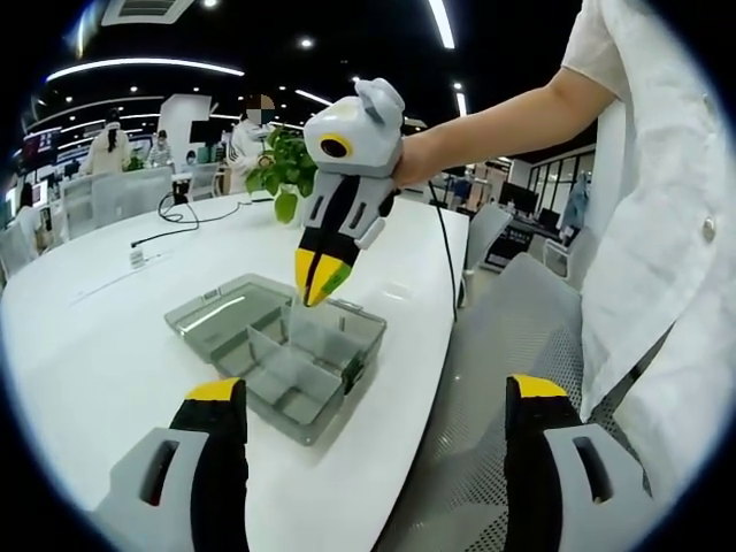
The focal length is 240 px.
the spot at <215, 268> depth value ... 40.5 centimeters
depth reading for the spot at <367, 101> ... 15.8 centimeters
the spot at <373, 366> range from camera ... 27.3 centimeters
the spot at <483, 176> depth (from camera) ... 525.2 centimeters
the spot at <427, 372> z-depth ... 27.5 centimeters
the spot at <492, 314> camera depth ... 29.7 centimeters
the spot at <492, 314> ↔ the spot at <427, 372> distance ... 11.8 centimeters
